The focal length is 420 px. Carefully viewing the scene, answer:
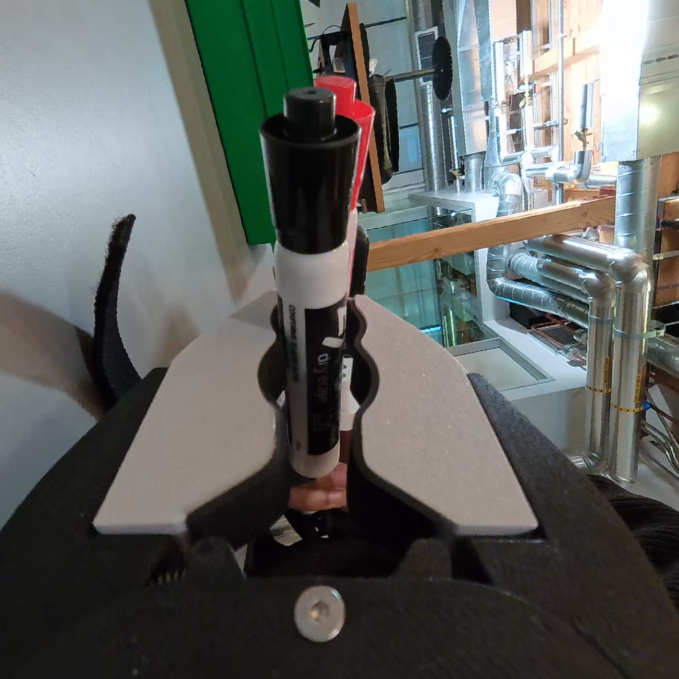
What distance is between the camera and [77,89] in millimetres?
151

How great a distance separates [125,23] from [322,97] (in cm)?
21.7

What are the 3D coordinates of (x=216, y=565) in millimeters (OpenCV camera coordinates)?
(-17, 31, 58)

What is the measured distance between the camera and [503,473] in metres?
0.073

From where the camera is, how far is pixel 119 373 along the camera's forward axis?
13.6 cm

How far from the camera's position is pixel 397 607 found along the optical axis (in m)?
0.052

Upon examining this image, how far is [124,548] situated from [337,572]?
0.862ft

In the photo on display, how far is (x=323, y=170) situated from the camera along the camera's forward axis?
74mm

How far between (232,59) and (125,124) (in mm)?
259

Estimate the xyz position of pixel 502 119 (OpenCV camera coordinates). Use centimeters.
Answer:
(163.0, -223.5, 422.5)

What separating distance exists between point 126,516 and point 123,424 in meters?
0.021

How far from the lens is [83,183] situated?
0.142 meters

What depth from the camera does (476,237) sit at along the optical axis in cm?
300.3

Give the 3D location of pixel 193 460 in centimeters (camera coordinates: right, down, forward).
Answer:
(-2.6, 2.1, 7.3)

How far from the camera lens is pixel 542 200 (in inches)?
161.69

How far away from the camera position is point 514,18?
403.7cm

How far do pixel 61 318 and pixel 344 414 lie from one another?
0.110 metres
